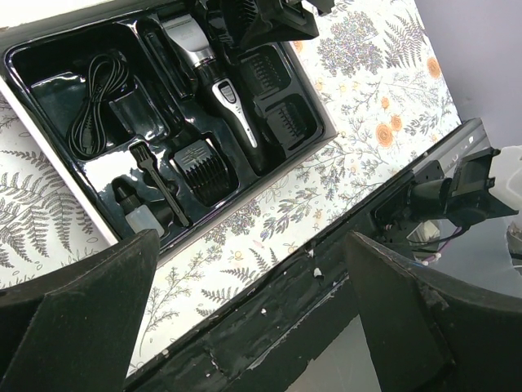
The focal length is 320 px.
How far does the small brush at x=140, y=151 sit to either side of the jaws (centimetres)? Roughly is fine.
10 cm to the left.
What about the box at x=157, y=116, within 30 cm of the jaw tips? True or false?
True.
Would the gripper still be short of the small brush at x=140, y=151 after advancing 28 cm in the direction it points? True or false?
False.
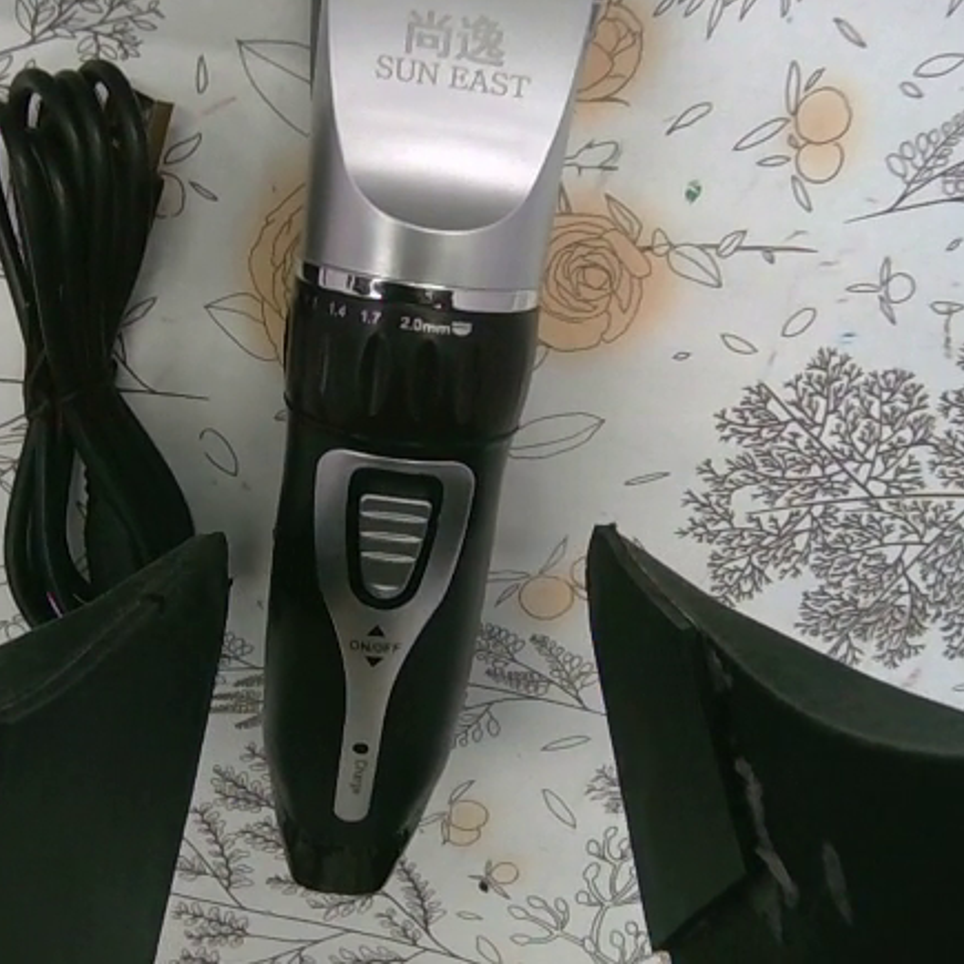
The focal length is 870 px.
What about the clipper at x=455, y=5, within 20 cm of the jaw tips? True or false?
True.
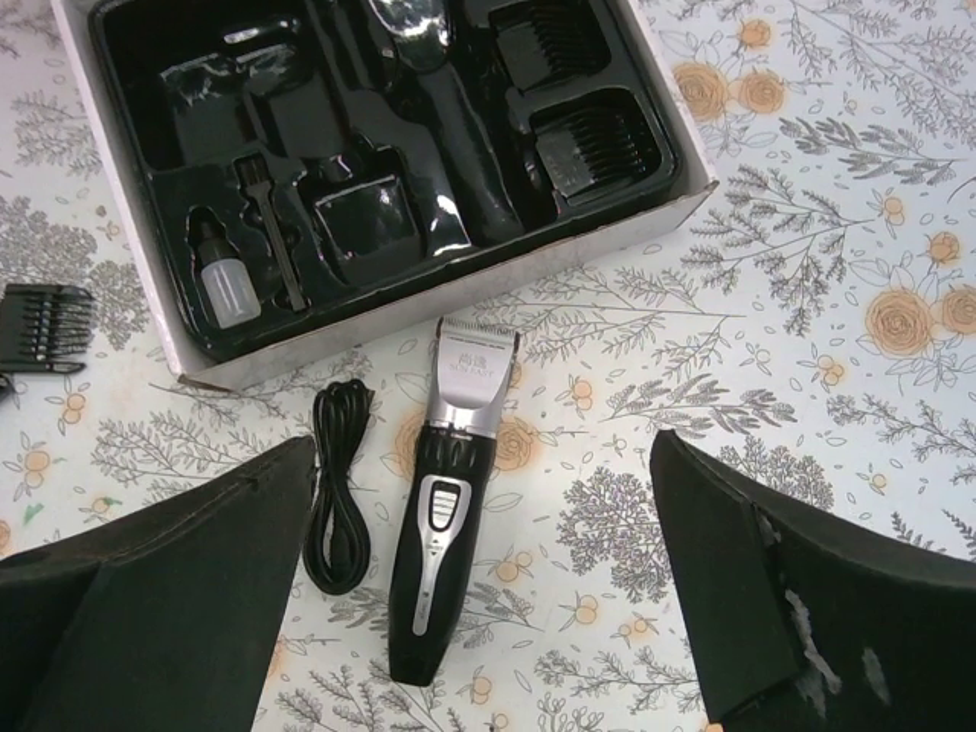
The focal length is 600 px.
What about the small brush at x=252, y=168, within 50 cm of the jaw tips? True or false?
True.
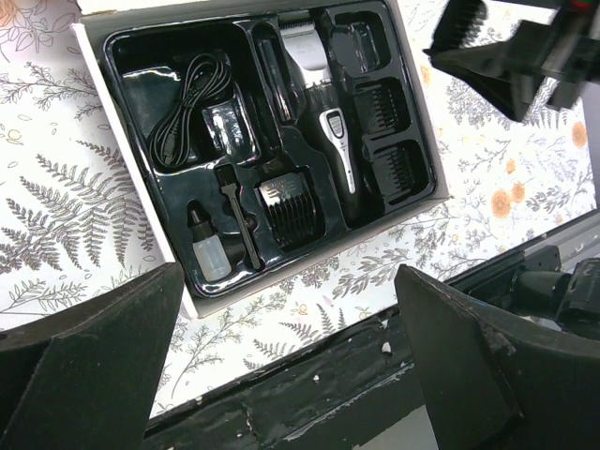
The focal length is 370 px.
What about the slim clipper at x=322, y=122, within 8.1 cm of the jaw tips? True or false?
False.
